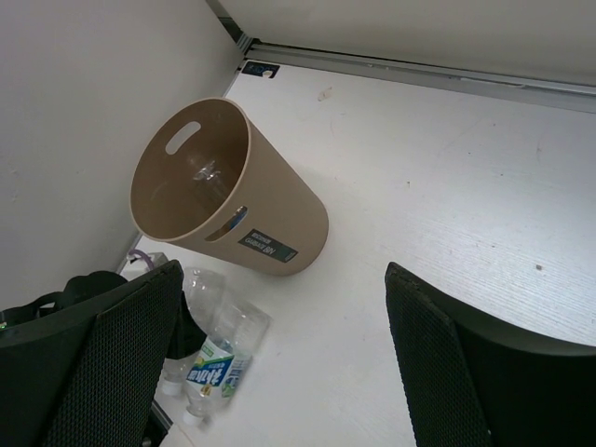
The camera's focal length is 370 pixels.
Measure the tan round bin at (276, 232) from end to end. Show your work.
Actual size ≈ 27.9 cm
Endpoints: (143, 155), (325, 210)
Size in the image = √((325 − 143)² + (210 − 155)²) = 190 px
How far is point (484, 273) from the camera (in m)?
0.465
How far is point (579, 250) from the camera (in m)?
0.425
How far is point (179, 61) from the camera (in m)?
0.811
